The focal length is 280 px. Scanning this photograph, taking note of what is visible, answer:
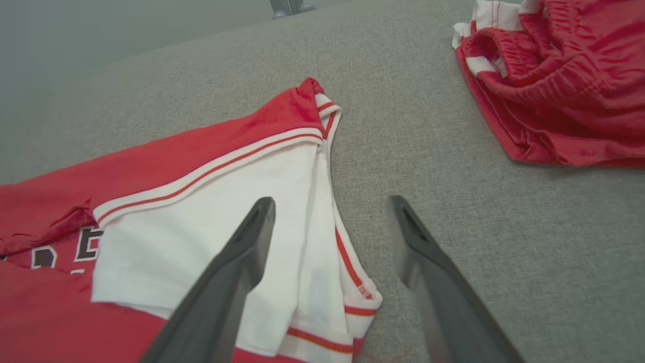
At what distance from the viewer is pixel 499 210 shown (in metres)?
0.158

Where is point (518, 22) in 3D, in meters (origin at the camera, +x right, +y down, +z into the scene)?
(0.151, -0.122, 0.212)

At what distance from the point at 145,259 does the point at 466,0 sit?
364 mm

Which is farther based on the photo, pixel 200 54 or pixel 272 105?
pixel 200 54

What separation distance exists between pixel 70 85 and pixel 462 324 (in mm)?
504

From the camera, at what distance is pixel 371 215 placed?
0.557 feet

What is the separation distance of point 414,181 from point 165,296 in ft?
0.535

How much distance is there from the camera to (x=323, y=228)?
16.6cm

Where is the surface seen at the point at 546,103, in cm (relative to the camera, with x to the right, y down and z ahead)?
(11.6, -4.0, 14.4)

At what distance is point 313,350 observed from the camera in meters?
0.139

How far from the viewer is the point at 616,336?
0.401 feet

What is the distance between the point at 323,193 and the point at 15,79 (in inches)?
38.27

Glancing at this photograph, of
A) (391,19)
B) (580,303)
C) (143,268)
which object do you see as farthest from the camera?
(391,19)

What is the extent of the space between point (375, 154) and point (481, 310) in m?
0.137

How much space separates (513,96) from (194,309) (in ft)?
0.613

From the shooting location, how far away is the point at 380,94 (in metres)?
0.222

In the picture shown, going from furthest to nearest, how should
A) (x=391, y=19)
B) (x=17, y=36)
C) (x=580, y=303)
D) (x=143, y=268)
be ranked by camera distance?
(x=17, y=36)
(x=391, y=19)
(x=143, y=268)
(x=580, y=303)

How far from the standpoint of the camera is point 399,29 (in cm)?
26.9

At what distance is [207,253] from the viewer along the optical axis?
0.168 meters

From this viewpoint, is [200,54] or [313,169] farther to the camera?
[200,54]

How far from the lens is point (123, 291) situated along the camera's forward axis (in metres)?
0.165

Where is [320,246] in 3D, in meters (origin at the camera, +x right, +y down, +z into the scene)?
(-0.001, 0.037, 0.161)
